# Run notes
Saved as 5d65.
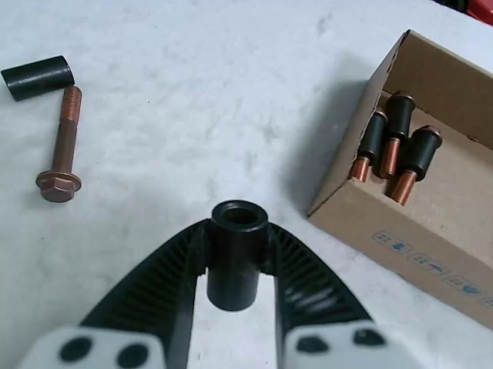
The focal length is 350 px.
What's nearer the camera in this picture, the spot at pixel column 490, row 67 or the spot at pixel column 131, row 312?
The spot at pixel column 131, row 312
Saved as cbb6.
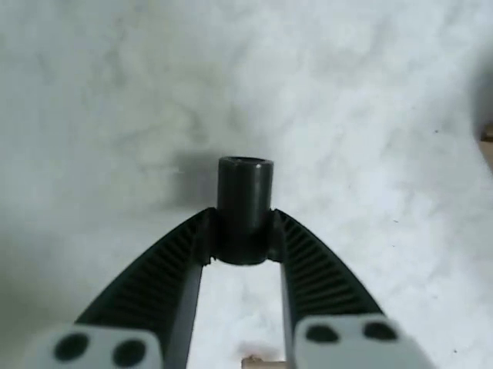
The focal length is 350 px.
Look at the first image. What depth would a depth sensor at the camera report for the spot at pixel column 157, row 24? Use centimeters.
Roughly 27.4 centimetres
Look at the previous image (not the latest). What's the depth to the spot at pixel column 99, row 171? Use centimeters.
Roughly 20.7 centimetres
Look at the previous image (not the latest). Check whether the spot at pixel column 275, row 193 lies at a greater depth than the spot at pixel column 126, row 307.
Yes
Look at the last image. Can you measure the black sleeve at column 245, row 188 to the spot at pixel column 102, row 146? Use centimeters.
Roughly 6.1 centimetres
